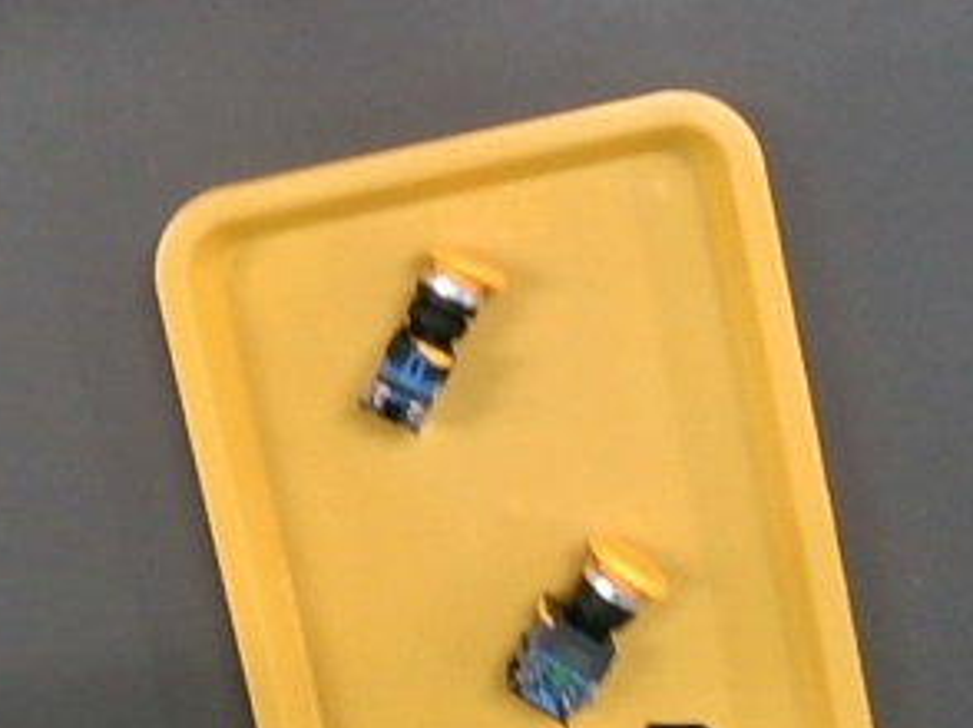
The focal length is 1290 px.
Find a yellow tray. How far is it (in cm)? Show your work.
Location: (630, 395)
Opposite edges: (223, 568), (820, 450)
Span in pixels = sqrt((820 - 223)**2 + (568 - 450)**2) = 609 px
True span ~ 26.4 cm
Distance = focal length * true span / span in pixels = 1290 * 26.4 / 609 = 55.9 cm
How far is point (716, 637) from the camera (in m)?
0.582
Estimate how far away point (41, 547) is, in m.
0.607
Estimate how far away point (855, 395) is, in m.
0.567
